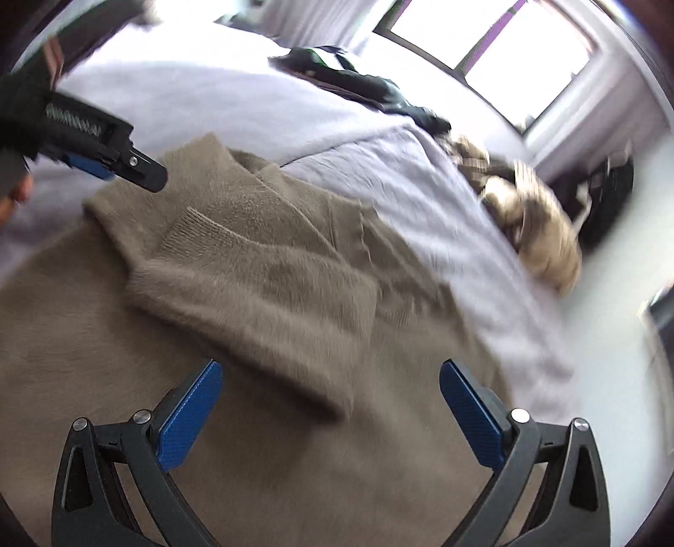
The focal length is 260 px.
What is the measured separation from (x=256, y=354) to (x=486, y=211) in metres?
0.617

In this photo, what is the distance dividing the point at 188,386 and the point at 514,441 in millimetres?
111

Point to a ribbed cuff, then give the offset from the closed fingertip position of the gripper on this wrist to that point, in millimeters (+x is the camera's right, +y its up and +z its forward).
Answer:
[189,232], offset (-97, 74, 25)

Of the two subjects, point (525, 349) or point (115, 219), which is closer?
point (115, 219)

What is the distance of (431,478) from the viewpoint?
0.476 ft

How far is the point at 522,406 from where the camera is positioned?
0.244m

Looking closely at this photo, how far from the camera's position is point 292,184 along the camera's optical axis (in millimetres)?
235

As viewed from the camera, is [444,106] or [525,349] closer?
[525,349]

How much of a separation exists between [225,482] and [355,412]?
92mm

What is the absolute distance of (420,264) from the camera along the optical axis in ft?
0.864

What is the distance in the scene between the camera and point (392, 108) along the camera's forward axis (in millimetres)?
622

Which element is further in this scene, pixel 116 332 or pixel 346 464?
pixel 346 464

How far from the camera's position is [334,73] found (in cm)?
50.5

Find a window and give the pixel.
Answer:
(497,46)

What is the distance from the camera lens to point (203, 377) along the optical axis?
88mm

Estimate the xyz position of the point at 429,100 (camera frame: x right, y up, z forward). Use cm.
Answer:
(63.5, 119.6, 124.8)

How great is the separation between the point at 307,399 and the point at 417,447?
0.095 m

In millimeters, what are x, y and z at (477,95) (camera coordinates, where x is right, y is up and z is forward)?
(974, 1271, 1142)

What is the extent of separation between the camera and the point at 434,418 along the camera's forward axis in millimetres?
179
